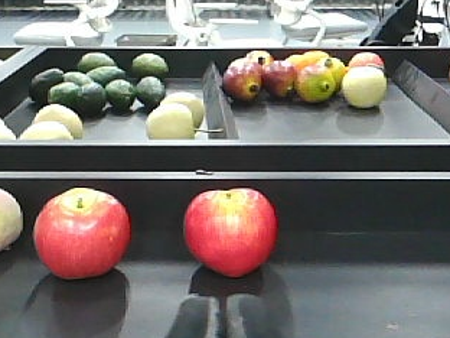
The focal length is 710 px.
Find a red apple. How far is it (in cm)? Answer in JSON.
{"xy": [231, 226], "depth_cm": 72.1}
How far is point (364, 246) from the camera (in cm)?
82.5
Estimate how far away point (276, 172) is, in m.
0.85
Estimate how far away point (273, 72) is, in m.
1.42
